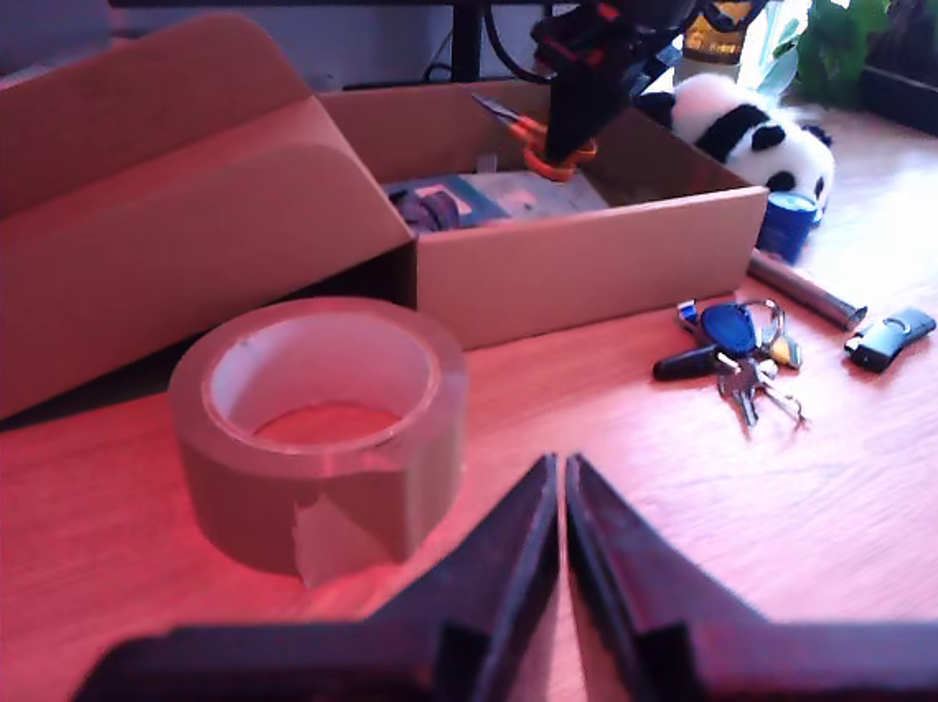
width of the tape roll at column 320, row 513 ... 10 cm
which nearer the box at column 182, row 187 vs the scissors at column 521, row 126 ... the box
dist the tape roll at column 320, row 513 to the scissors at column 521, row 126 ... 28 cm
